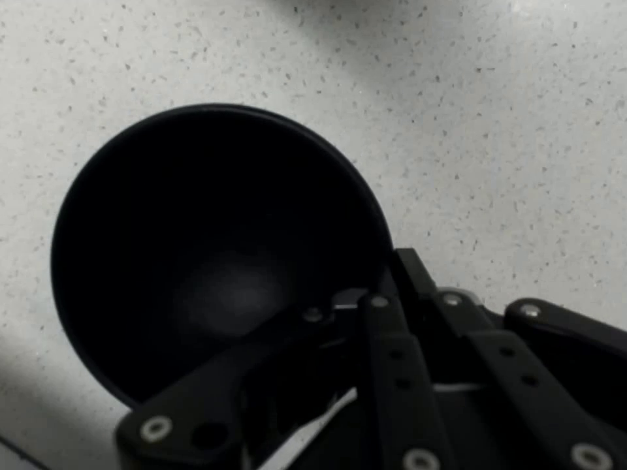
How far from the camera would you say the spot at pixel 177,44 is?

9.6 inches

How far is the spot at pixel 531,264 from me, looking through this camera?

10.5 inches

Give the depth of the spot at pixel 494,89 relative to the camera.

9.5 inches

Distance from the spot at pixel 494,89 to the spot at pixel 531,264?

3.8 inches

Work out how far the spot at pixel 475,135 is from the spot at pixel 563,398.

7.3 inches

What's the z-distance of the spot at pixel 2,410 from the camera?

12.1 inches

